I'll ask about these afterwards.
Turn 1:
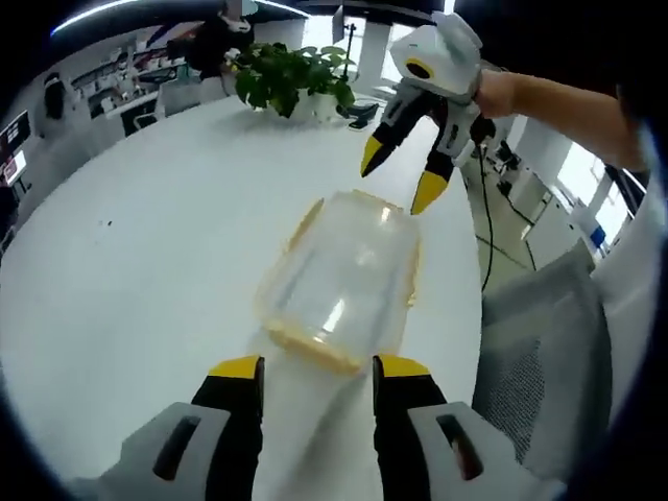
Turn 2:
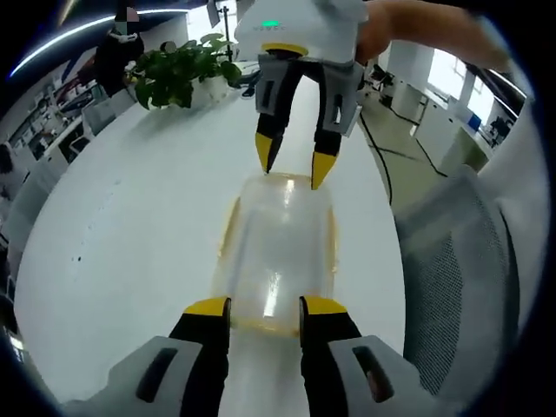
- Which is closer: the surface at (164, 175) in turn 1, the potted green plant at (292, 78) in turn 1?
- The surface at (164, 175) in turn 1 is closer.
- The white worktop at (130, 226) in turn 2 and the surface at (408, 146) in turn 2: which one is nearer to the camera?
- It's the white worktop at (130, 226) in turn 2.
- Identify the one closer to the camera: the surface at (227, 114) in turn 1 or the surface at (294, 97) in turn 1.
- The surface at (294, 97) in turn 1 is closer to the camera.
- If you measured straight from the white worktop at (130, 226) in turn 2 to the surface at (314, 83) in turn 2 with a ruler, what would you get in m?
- Best guess: 0.923 metres.
